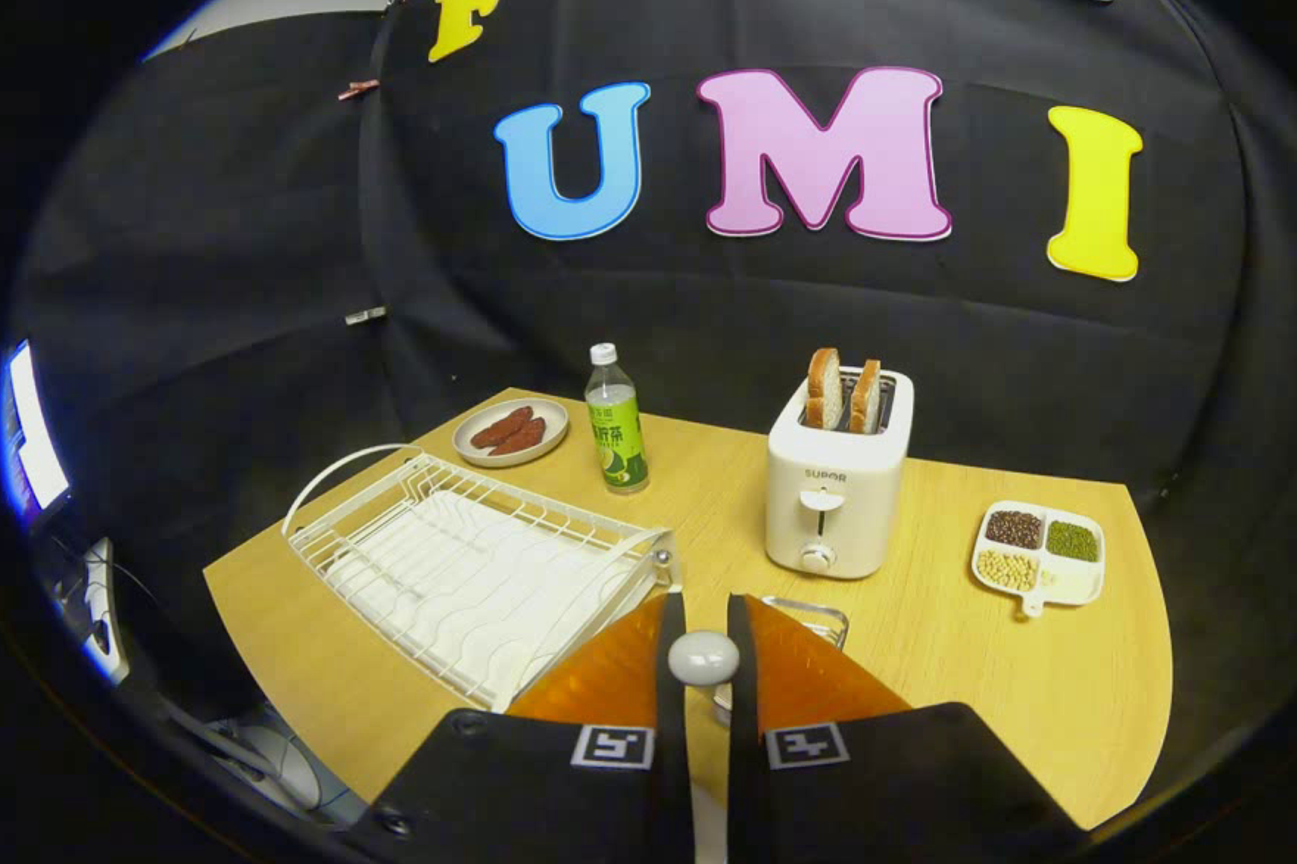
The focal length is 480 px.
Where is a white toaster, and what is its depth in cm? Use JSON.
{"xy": [833, 471], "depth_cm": 37.7}
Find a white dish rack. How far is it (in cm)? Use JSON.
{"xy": [486, 574], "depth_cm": 45.2}
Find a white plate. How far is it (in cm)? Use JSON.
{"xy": [545, 409], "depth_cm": 78.9}
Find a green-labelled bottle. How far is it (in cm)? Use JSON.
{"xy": [611, 387], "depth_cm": 53.5}
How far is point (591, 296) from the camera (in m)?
0.783
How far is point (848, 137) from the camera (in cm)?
51.9
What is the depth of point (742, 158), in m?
0.577
